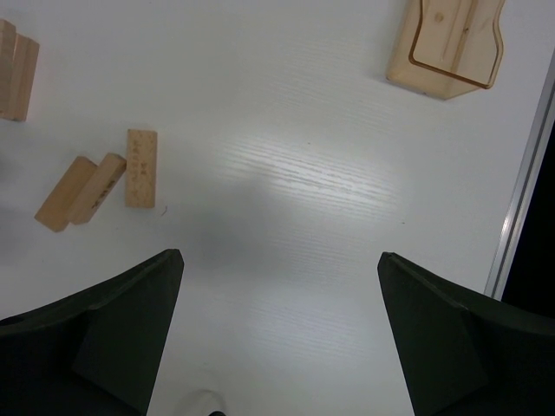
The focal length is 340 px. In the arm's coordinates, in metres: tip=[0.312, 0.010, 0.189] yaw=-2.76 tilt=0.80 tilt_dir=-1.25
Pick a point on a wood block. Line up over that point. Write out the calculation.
Wood block: pixel (50, 216)
Where the gripper would land: (266, 220)
Gap right in the picture: about -0.207 m
Gap up in the picture: about 0.008 m
Picture right, in the arm's axes = (cos(yaw), sin(yaw)) = (cos(-2.76), sin(-2.76)) = (-0.928, -0.372)
Picture up, in the arm's axes = (-sin(yaw), cos(yaw)) = (0.372, -0.928)
Move = gap right * picture right + gap up * picture up = -0.207 * (-0.928, -0.372) + 0.008 * (0.372, -0.928) = (0.195, 0.070) m
Target = tip + move = (0.312, 0.010) + (0.195, 0.070) = (0.507, 0.080) m
Distance to move = sqrt(0.195^2 + 0.070^2) = 0.207 m
Already lined up (within 0.02 m)? 0.207 >= 0.02, so no
